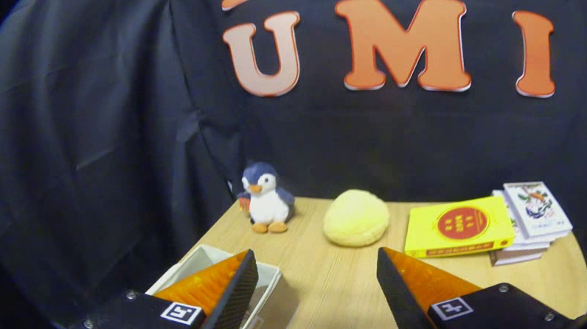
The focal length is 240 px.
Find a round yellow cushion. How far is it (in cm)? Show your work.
Position in the image: (355, 218)
Opposite edges: (323, 218), (389, 218)
Size in pixels = 389 - 323 = 66 px
Physical size ≈ 16.5 cm
Depth = focal length · physical size / size in pixels = 240 · 16.5 / 66 = 60.0 cm
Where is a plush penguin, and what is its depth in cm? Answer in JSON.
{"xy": [266, 196], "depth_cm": 66.0}
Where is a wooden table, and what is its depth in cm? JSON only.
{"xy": [346, 316], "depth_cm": 38.9}
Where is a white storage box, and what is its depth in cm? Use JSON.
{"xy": [269, 305], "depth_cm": 30.6}
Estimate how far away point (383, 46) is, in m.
0.59
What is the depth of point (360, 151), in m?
0.77
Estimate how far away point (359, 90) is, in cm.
68.5
